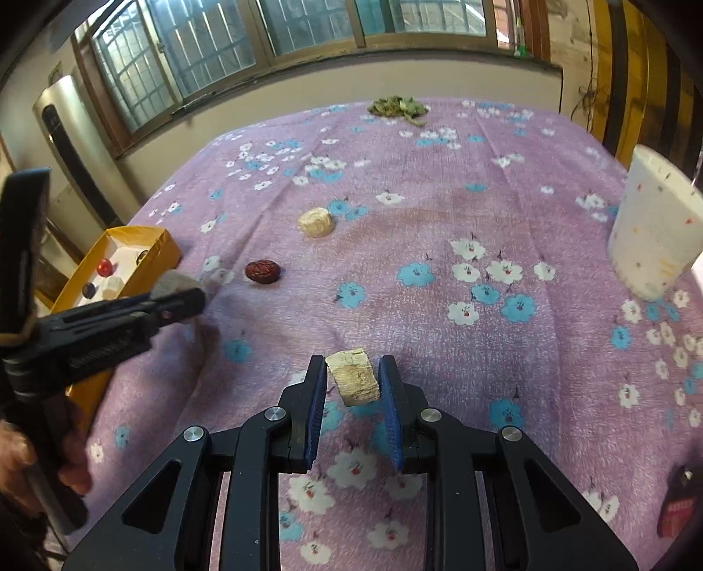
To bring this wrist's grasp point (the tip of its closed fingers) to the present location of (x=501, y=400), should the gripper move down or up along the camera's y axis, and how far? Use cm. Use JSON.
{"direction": "down", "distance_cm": 2.3}

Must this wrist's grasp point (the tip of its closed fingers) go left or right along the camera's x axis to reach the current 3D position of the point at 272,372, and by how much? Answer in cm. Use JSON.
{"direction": "left", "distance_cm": 5.0}

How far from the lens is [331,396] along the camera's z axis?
0.483 feet

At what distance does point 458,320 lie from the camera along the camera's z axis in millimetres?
160

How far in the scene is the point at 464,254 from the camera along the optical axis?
19.0cm

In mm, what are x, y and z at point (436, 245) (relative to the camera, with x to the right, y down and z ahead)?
(68, -37, 199)

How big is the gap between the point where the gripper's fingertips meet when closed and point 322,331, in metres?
0.050

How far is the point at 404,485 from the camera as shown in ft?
0.361

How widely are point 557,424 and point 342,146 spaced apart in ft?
1.303

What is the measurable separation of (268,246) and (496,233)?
0.200 metres

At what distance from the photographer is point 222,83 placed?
1020 mm

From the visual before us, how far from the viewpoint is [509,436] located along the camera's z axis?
62 mm

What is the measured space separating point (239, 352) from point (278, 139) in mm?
421

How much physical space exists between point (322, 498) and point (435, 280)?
15.4 centimetres

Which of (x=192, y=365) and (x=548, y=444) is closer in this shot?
(x=548, y=444)

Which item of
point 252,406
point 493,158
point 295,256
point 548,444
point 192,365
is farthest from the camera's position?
point 493,158

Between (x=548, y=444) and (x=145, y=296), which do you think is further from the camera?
(x=145, y=296)

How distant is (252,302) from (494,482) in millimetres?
193

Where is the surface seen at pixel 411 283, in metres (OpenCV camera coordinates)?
(0.043, -0.007, 0.183)

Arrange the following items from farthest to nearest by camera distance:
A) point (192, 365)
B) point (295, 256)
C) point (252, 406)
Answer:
point (295, 256)
point (192, 365)
point (252, 406)

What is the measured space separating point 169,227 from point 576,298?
0.482 metres

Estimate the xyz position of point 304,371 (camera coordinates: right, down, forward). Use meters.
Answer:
(-0.028, 0.048, 0.160)

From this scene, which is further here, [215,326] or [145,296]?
[215,326]

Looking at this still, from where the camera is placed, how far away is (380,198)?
0.248 metres

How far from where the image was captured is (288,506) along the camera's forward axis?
0.111 m

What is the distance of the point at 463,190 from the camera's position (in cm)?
23.3

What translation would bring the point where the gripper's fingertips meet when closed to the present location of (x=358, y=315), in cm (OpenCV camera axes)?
(0.5, -2.2, 4.7)
